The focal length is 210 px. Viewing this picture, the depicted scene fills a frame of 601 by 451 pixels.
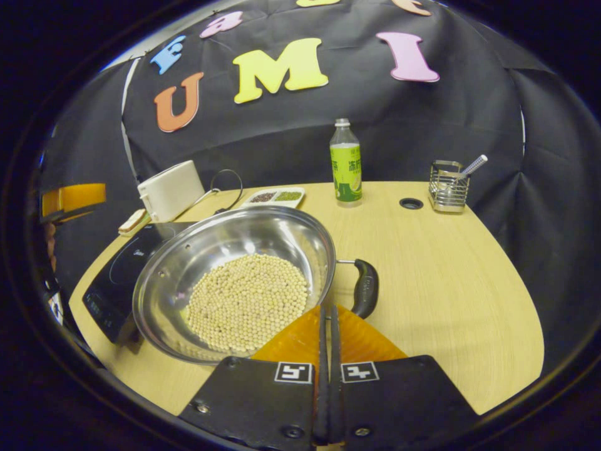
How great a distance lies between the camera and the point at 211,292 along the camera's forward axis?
0.818 ft

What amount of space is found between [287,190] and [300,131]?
0.837 ft

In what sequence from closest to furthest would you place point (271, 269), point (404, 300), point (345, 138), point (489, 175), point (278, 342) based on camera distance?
1. point (278, 342)
2. point (404, 300)
3. point (271, 269)
4. point (345, 138)
5. point (489, 175)

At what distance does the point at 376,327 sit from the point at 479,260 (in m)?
0.198

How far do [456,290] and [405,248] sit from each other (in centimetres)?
11.2

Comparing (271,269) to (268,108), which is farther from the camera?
(268,108)

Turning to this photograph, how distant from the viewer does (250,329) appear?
7.67 inches

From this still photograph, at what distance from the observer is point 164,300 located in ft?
0.713

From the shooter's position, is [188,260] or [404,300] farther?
[188,260]

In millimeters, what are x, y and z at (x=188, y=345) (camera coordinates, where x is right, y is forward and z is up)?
(-131, 158, -146)

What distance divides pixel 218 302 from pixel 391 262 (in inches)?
9.77

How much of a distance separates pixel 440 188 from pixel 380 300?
0.299 m

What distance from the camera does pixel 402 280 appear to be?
22.5 cm

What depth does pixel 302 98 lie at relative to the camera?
1.765 ft

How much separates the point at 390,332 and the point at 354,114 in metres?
0.641

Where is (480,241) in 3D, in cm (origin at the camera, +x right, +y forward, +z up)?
(30.1, 23.7, -2.9)

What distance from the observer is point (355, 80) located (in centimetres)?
45.9

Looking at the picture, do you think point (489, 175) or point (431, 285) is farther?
point (489, 175)

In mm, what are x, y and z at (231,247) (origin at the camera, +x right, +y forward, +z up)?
(-115, 316, -39)

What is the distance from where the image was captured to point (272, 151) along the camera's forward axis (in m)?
0.658

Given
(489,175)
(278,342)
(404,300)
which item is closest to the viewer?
(278,342)

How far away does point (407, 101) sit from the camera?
448 mm

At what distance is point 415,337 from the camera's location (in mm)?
150
